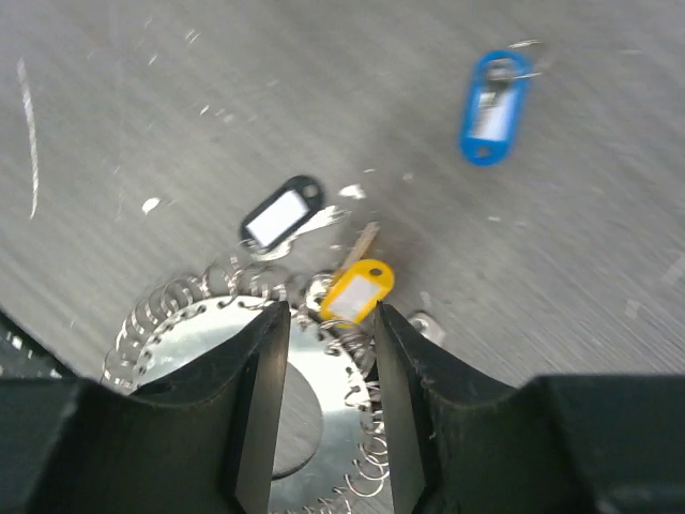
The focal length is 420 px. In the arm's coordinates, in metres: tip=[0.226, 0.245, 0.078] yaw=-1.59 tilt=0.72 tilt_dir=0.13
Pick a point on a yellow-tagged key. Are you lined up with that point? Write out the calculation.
Yellow-tagged key: pixel (365, 284)
Going straight down, the gripper lands at: (348, 279)
Gap right in the picture ≈ 0.009 m
Gap up in the picture ≈ -0.002 m
Picture right, in the arm's axes = (cos(yaw), sin(yaw)) = (cos(-1.59), sin(-1.59)) = (-0.019, -1.000)
Picture up, in the arm's axes = (-sin(yaw), cos(yaw)) = (1.000, -0.019)
Move = gap right × picture right + gap up × picture up = 0.009 × (-0.019, -1.000) + (-0.002) × (1.000, -0.019) = (-0.002, -0.009) m
Goal = tip + move = (0.226, 0.245) + (-0.002, -0.009) = (0.224, 0.236) m
Distance to move = √((-0.002)² + (-0.009)²) = 0.009 m
Lined up (within 0.02 m)? 0.009 < 0.02, so yes
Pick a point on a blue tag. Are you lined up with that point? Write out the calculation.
Blue tag: pixel (486, 144)
Going straight down, the gripper lands at: (348, 279)
Gap right in the picture ≈ 0.063 m
Gap up in the picture ≈ 0.063 m
Picture right, in the arm's axes = (cos(yaw), sin(yaw)) = (cos(-1.59), sin(-1.59)) = (-0.019, -1.000)
Picture up, in the arm's axes = (-sin(yaw), cos(yaw)) = (1.000, -0.019)
Move = gap right × picture right + gap up × picture up = 0.063 × (-0.019, -1.000) + 0.063 × (1.000, -0.019) = (0.062, -0.064) m
Goal = tip + move = (0.226, 0.245) + (0.062, -0.064) = (0.288, 0.181) m
Distance to move = √(0.062² + (-0.064)²) = 0.089 m
Lined up (within 0.02 m)? 0.089 ≥ 0.02, so no
